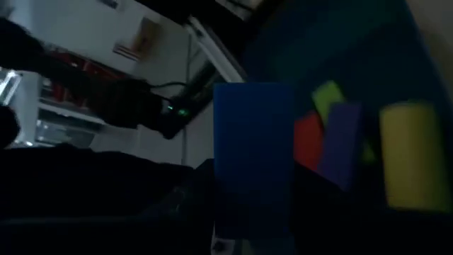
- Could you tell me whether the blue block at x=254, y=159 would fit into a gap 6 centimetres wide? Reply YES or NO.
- YES
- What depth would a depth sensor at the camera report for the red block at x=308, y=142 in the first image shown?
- Its depth is about 19.2 centimetres.
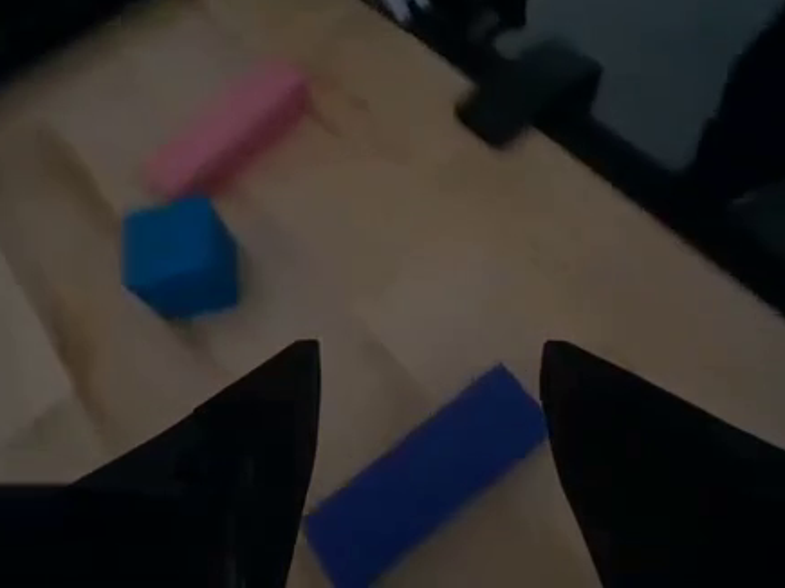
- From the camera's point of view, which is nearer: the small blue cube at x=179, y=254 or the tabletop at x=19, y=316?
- Should be the small blue cube.
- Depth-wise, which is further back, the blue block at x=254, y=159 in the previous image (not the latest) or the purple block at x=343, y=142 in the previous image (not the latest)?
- The purple block.
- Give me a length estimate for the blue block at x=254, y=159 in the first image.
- It measures roughly 5.9 centimetres.
